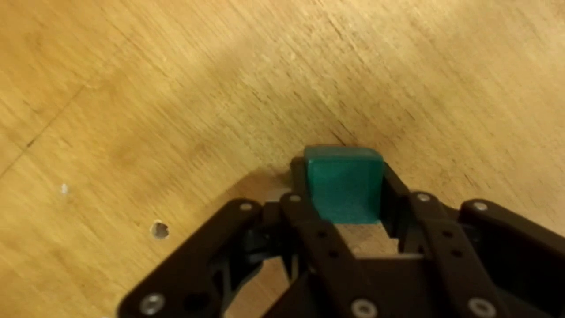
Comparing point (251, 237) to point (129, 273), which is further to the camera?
point (129, 273)

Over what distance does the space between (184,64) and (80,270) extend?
138 mm

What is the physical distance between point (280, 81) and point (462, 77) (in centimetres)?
9.3

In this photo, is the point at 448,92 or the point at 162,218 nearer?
the point at 448,92

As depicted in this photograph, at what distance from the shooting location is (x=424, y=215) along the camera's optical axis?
11.5cm

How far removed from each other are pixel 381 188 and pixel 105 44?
0.156 meters

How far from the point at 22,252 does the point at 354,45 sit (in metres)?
0.224

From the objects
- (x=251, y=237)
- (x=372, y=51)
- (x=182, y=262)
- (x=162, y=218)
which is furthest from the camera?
(x=162, y=218)

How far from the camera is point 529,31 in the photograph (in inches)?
6.25

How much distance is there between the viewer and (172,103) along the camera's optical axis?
0.172 metres

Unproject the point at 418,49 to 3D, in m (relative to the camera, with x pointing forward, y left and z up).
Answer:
(0.162, -0.067, 0.056)

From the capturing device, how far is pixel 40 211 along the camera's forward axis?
18.7 centimetres

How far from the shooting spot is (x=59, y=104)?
0.174m

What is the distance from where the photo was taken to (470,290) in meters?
0.073

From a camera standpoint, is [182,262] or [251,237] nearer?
[182,262]

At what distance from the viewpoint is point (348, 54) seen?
0.164 metres

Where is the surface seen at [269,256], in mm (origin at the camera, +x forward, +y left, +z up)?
(122, 6, -36)

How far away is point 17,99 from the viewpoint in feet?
0.569

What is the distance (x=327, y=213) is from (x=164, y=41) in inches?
4.67

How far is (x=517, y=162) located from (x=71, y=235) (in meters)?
0.254

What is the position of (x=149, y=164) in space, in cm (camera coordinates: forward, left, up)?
(18.0, 7.5, -0.3)

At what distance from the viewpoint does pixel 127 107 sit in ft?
0.568

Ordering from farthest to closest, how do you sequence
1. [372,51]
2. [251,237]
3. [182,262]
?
[372,51] > [251,237] > [182,262]
